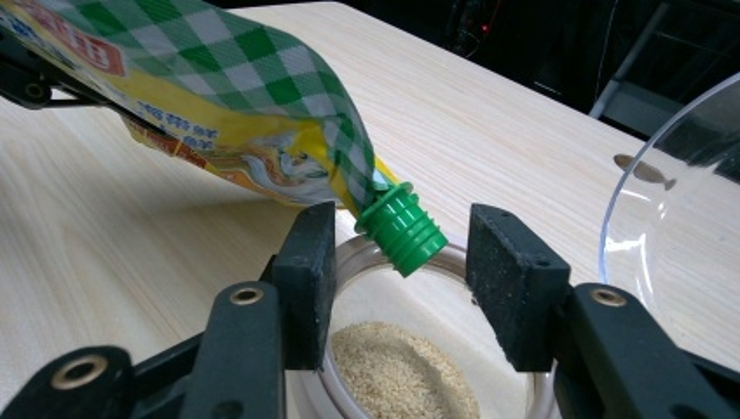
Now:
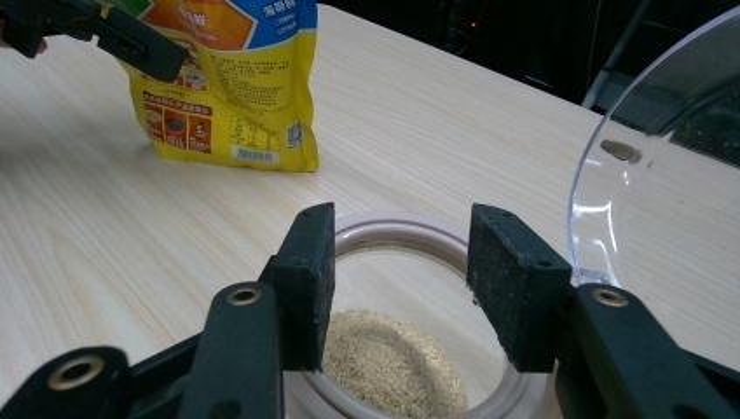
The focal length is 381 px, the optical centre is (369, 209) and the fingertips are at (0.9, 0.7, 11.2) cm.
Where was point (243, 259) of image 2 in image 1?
[255, 263]
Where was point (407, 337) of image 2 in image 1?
[422, 353]
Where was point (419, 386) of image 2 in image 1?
[436, 406]
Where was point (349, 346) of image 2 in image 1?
[366, 361]
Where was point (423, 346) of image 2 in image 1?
[437, 363]
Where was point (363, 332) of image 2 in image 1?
[380, 347]
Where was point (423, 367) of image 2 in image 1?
[438, 386]
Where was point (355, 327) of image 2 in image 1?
[370, 341]
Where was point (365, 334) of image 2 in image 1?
[382, 349]
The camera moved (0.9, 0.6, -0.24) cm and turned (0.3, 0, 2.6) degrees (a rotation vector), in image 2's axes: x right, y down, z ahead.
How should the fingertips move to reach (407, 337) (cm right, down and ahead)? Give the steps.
Match in image 1: (422, 353)
Lens distortion: small
With the camera's turn undone = (422, 353) rotated by (-0.3, 0, -2.6) degrees = (429, 353)
Shift in x = 429 - 407 = 22 px
Pixels from centre = 429 - 369 = 60 px
Depth = (focal length * move right - pixels from centre * move ahead) / shift = (381 * 0.9 - 60 * (-0.24)) / 22 = (342.9 - (-14.4)) / 22 = 357.3 / 22 = 16.2 cm
Right of the camera = (x - centre x) * depth / focal length = (407 - 369) * 16.2 / 381 = 1.6 cm
Down from the camera = (y - centre y) * depth / focal length = (337 - 209) * 16.2 / 381 = 5.4 cm
From the fingertips = (right, down, depth) - fingertips = (1.6, 5.4, 16.2) - (0.9, 0.7, 11.2) = (0.7, 4.7, 5.0) cm
Between the fingers? no
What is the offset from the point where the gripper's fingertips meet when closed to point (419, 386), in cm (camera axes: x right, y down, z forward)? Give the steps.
Match in image 1: (436, 406)
Lens distortion: small
With the camera's turn undone = (436, 406) rotated by (-0.3, 0, -2.6) degrees = (445, 405)
Shift in x = 445 - 419 = 26 px
Pixels from centre = 445 - 369 = 76 px
Depth = (focal length * move right - pixels from centre * move ahead) / shift = (381 * 0.9 - 76 * (-0.24)) / 26 = (342.9 - (-18.24)) / 26 = 361.14 / 26 = 13.9 cm
Right of the camera = (x - centre x) * depth / focal length = (419 - 369) * 13.9 / 381 = 1.8 cm
Down from the camera = (y - centre y) * depth / focal length = (386 - 209) * 13.9 / 381 = 6.5 cm
From the fingertips = (right, down, depth) - fingertips = (1.8, 6.5, 13.9) - (0.9, 0.7, 11.2) = (0.9, 5.8, 2.7) cm
Between the fingers? no
